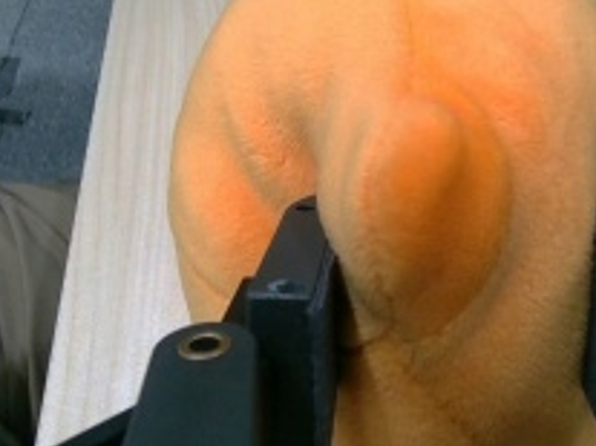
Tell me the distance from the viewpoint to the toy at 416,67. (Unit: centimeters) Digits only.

8.3

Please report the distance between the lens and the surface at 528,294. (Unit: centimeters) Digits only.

8.0

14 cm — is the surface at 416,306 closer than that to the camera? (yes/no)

yes

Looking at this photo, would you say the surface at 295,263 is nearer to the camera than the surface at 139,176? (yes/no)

yes

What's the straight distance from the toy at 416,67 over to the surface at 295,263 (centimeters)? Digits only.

3.1

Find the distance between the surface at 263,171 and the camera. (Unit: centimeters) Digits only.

10.2

